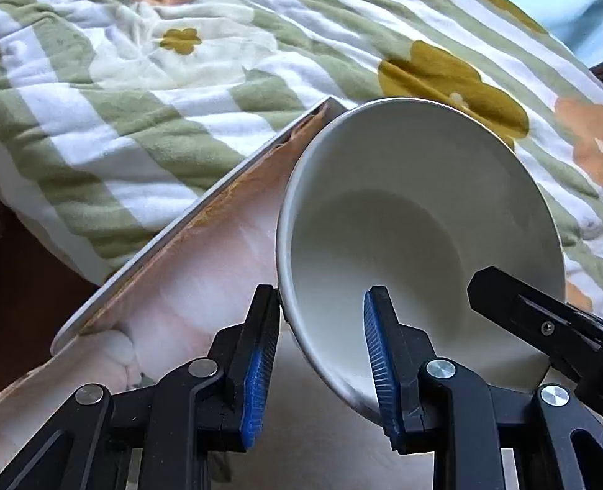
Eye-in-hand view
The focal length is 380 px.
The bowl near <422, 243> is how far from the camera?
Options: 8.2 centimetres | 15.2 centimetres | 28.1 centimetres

15.2 centimetres

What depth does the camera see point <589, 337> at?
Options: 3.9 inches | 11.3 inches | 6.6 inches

3.9 inches

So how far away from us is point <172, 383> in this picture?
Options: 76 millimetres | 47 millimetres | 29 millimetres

76 millimetres

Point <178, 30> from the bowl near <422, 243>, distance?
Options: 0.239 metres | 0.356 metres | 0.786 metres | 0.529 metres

0.529 metres

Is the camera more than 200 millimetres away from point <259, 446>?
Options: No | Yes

No

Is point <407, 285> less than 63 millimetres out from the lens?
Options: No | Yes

No

